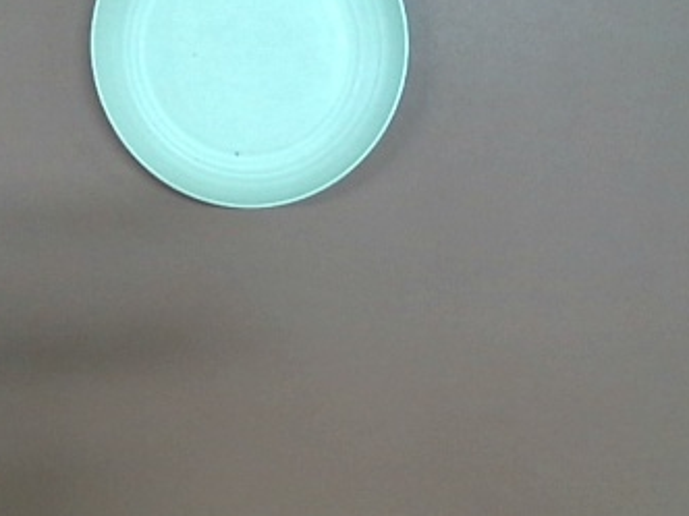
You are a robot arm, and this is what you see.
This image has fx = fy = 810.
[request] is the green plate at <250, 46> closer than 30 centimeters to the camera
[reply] Nope
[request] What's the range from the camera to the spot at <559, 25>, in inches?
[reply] 24.0 inches
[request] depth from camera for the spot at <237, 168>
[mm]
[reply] 601 millimeters
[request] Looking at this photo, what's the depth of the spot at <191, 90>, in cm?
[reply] 59.1 centimeters
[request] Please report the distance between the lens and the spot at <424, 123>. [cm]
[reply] 61.6 centimeters
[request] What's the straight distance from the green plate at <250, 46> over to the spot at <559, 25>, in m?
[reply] 0.229 meters
